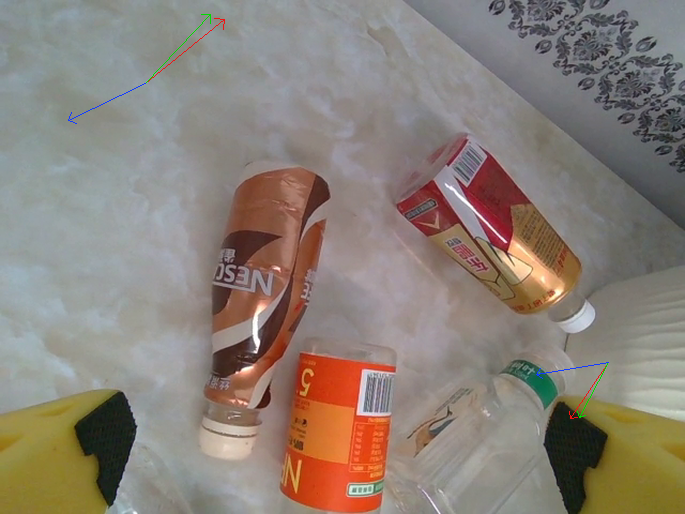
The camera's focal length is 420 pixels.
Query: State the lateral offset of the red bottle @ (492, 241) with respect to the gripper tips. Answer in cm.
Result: 10.8 to the right
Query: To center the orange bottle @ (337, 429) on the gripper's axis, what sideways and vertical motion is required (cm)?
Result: 0.0 to the left / 10.5 down
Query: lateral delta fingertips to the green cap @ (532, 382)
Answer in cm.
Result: 13.7 to the right
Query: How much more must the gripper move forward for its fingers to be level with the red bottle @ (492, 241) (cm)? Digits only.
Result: 20.2
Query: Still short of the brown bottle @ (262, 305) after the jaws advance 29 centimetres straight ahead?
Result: no
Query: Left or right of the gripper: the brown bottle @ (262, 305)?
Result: left
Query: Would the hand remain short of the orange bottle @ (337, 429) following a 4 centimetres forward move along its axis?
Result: yes
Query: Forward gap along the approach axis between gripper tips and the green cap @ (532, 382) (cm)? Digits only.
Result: 15.9
